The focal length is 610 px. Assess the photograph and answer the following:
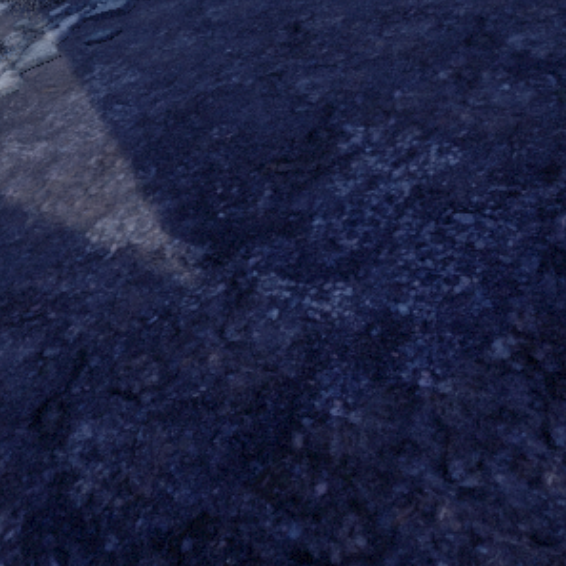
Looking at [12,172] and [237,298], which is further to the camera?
[12,172]

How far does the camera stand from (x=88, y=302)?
10.8 ft

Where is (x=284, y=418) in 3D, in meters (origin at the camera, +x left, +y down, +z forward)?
(-0.02, 0.51, 2.31)

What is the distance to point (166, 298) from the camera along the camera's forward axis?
3077 millimetres

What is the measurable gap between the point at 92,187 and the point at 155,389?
2.01 metres

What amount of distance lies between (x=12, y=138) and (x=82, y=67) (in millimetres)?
1169

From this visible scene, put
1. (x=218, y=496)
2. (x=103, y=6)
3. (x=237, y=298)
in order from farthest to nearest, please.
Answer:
(x=103, y=6), (x=237, y=298), (x=218, y=496)

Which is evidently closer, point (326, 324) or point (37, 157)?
point (326, 324)

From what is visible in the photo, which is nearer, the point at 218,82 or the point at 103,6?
the point at 218,82

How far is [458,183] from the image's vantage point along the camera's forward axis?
293cm

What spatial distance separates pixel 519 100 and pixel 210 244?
1.85m

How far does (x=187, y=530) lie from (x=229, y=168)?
2253 millimetres

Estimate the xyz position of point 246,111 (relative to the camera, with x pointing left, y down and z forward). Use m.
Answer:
(0.23, -1.18, 4.23)

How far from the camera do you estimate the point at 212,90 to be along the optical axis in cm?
467

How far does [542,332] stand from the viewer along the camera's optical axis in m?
2.17

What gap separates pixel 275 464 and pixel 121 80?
426 centimetres

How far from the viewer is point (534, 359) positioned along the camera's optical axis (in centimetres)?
211

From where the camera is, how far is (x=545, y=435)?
6.24ft

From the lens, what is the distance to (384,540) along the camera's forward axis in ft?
6.11

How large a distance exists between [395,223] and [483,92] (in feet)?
3.78

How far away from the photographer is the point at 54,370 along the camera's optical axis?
2.98 meters

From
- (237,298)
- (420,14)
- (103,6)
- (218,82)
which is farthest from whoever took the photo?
(103,6)

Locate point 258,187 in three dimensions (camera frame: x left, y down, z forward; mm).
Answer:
(128, -543, 3506)
